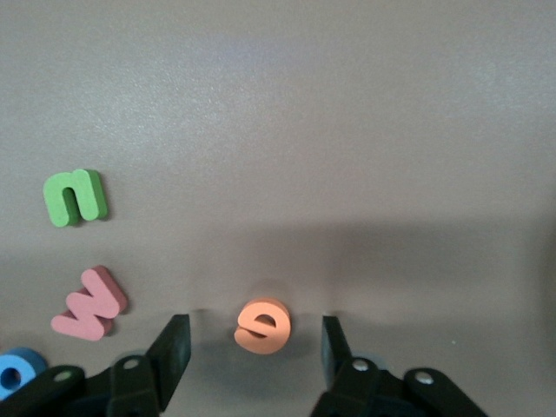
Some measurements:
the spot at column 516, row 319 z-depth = 16.1 cm
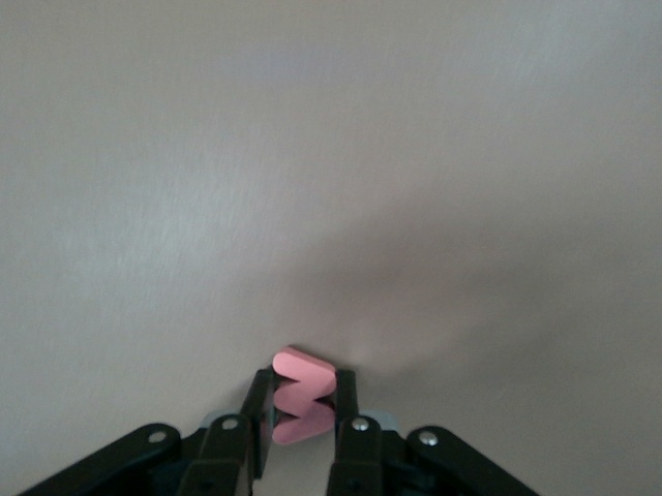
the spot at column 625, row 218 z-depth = 16.2 cm
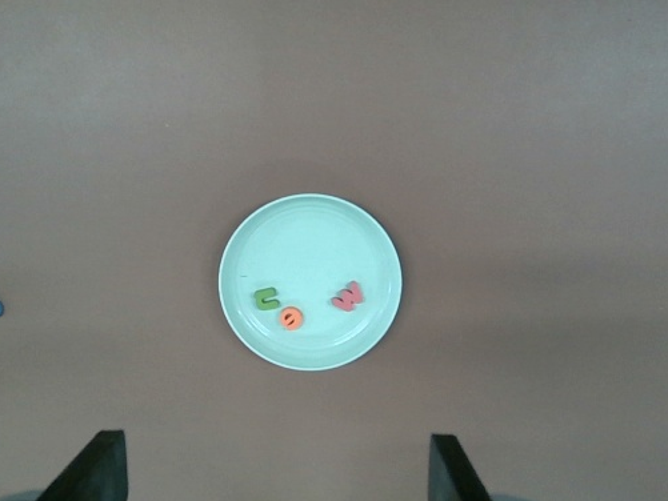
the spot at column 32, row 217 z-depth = 56.4 cm
